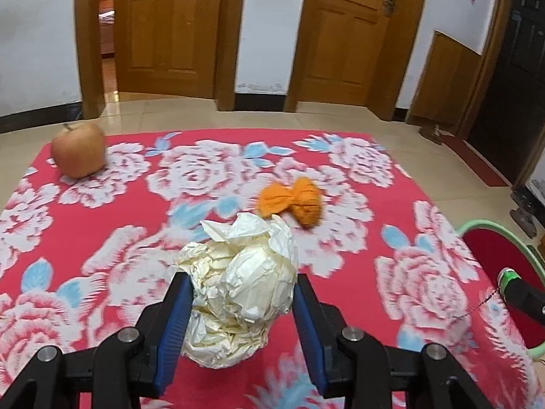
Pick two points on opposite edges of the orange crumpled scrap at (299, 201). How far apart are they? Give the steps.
Real span: about 6.4 cm
Endpoints: (261, 191), (322, 207)
Apparent span = sqrt((322 - 261)^2 + (207 - 191)^2) = 63 px
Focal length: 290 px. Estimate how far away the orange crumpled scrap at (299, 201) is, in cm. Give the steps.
Depth = focal length * real span / apparent span = 290 * 6.4 / 63 = 29.5 cm
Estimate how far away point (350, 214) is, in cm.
30.3
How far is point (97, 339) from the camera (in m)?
0.17
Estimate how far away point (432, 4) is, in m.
1.40
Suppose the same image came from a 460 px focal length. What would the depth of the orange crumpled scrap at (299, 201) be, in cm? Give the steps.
Depth = focal length * real span / apparent span = 460 * 6.4 / 63 = 46.7 cm
